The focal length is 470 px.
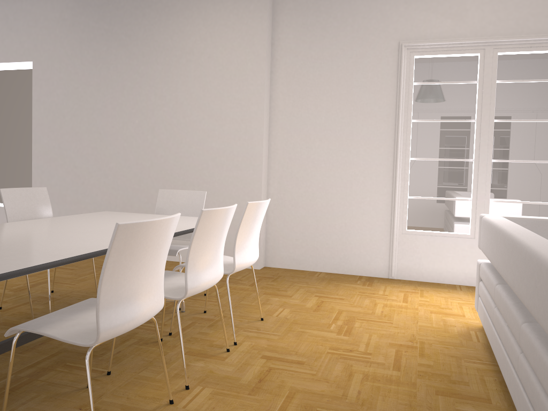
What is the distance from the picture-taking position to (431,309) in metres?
4.02

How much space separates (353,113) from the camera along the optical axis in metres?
5.18

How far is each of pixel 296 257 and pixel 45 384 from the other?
334cm

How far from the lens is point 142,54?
5.72 meters

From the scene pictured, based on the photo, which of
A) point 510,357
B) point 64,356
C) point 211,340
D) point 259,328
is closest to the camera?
point 510,357

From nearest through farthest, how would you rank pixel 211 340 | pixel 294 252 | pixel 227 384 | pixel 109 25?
pixel 227 384 < pixel 211 340 < pixel 294 252 < pixel 109 25

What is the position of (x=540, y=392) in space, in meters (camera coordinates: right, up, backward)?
(0.96, -0.71, -1.71)

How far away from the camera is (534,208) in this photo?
4739 millimetres

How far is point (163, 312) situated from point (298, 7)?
148 inches

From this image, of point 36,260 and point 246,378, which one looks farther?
point 246,378

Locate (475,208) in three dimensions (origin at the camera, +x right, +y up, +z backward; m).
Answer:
(2.07, -0.14, -4.86)

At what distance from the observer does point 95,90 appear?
5.94 metres

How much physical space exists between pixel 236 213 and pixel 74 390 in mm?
3214

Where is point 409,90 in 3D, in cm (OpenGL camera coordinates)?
(143, 111, -500)

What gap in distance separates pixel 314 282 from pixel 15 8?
528 centimetres

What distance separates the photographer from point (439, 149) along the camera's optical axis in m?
4.98

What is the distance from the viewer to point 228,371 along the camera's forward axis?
2661 mm

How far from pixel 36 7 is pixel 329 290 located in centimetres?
519

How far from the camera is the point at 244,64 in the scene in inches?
210

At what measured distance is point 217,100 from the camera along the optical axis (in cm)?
546

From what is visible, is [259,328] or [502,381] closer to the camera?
[502,381]

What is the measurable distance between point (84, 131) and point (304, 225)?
3.03 metres

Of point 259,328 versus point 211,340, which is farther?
point 259,328
